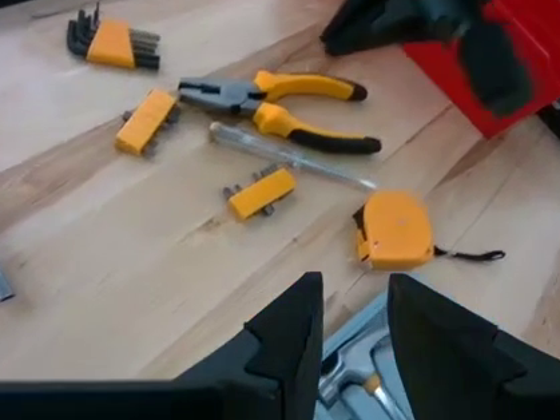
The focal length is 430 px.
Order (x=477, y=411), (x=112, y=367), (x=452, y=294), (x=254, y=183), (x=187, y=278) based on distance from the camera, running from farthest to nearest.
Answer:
(x=452, y=294), (x=254, y=183), (x=187, y=278), (x=112, y=367), (x=477, y=411)

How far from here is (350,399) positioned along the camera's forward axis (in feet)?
0.832

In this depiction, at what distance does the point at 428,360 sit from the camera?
77mm

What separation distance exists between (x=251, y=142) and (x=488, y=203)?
0.229 m

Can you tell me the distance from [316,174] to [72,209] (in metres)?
0.167

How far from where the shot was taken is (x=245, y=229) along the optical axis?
0.976ft

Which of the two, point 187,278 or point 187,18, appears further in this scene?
point 187,18

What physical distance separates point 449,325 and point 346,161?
0.286 m

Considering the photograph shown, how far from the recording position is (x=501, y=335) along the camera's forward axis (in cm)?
6.9

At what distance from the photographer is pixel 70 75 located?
0.303m

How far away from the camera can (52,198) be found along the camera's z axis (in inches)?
10.52

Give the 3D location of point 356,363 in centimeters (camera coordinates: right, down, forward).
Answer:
(4.7, 9.4, 26.0)

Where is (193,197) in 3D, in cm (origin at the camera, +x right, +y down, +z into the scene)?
(-5.7, -0.8, 29.6)

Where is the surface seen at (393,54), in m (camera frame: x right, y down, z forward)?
(0.115, -0.157, 0.428)

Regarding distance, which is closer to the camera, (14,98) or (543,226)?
(14,98)

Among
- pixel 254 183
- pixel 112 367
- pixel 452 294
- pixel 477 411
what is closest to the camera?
pixel 477 411

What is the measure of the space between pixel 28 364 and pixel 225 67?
24.0cm

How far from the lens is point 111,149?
0.292 metres

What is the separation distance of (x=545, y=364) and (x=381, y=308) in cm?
22.8

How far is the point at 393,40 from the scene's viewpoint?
10.50 inches

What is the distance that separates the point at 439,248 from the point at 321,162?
11.9cm

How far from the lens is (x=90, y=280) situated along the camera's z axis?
10.04 inches

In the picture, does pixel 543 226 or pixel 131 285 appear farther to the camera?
pixel 543 226
